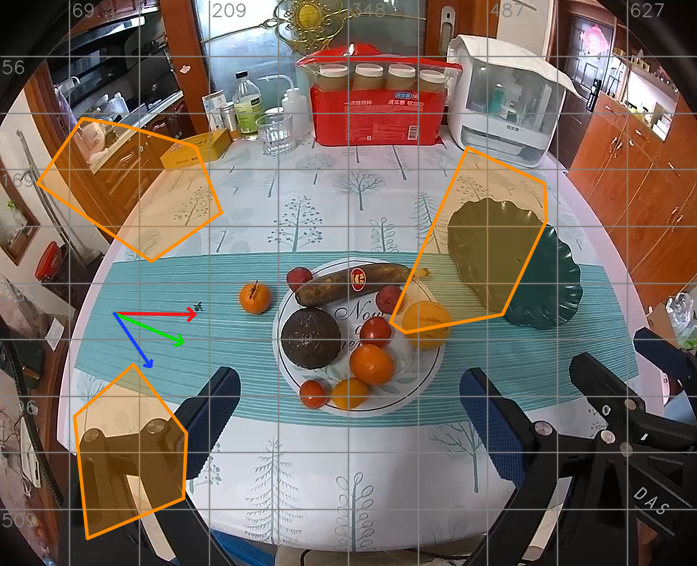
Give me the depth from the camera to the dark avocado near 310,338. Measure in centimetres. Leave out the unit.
24.9
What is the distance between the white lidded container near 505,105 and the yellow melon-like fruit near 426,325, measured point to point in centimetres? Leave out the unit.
54.9
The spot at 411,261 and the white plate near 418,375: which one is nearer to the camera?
white plate near 418,375
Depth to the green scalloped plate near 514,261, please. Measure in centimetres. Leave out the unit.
34.4
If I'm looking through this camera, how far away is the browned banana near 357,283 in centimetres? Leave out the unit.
30.0
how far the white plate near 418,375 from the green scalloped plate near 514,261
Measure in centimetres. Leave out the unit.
23.1
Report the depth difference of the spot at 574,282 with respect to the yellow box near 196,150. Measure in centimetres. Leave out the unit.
-21.6
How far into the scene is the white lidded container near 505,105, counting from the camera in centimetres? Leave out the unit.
40.4
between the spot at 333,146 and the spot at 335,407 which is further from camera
spot at 333,146
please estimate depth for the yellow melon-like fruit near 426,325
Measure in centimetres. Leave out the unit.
25.9
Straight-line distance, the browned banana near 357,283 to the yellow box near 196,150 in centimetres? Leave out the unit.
56.5
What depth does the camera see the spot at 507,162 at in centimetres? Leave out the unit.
51.8
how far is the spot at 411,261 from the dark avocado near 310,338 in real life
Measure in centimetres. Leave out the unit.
18.7
